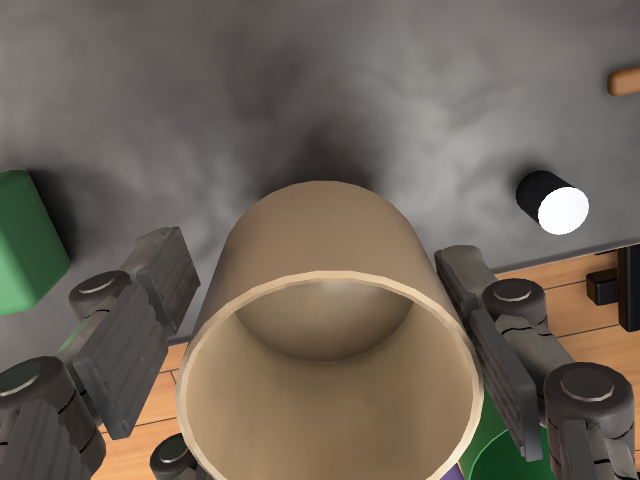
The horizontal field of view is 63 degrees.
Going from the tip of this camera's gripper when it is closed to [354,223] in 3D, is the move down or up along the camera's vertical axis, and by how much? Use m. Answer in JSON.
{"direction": "up", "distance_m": 0.032}

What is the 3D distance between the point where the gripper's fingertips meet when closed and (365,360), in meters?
0.054

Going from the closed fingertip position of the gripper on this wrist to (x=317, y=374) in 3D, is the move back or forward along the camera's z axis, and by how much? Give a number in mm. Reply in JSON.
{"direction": "forward", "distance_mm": 47}

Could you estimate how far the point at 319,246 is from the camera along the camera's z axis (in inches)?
5.02

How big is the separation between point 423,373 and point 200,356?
71mm

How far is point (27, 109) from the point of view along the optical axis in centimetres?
21.4

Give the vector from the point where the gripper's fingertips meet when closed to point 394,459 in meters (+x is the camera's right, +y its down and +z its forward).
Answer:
(0.019, 0.036, 0.001)

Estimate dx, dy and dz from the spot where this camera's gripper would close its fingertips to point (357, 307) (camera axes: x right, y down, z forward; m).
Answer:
(0.012, -0.002, 0.046)

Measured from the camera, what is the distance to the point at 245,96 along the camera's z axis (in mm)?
214

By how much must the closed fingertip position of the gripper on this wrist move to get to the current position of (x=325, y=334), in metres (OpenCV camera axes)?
(0.000, 0.009, 0.050)

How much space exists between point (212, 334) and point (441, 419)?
73 millimetres

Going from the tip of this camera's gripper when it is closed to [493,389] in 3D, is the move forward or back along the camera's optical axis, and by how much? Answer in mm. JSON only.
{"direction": "back", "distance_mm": 31}

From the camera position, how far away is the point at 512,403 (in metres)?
0.107

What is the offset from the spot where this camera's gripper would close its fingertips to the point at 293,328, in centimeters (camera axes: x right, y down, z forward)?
(-1.2, 0.6, 4.9)

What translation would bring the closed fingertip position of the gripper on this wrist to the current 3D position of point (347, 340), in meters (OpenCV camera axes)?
(0.008, 0.011, 0.051)

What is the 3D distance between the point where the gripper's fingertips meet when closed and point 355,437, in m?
0.040

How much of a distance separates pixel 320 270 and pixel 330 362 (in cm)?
9.9

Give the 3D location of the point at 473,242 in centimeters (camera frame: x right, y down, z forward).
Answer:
(7.0, 0.1, 24.2)

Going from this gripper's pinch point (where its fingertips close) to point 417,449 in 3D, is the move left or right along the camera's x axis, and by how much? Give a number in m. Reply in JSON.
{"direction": "right", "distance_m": 0.025}

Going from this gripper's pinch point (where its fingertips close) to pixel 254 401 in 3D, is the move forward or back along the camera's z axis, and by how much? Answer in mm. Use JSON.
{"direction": "forward", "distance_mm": 21}
